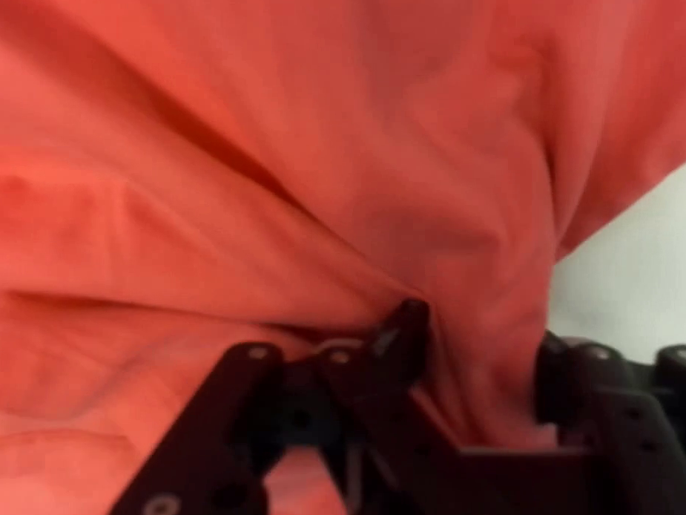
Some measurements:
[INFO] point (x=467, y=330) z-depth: 0.137 m.
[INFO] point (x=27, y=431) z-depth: 0.147 m.
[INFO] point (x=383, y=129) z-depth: 0.133 m.
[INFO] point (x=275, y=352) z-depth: 0.123 m.
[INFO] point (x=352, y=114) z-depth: 0.131 m.
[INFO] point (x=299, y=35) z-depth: 0.126 m.
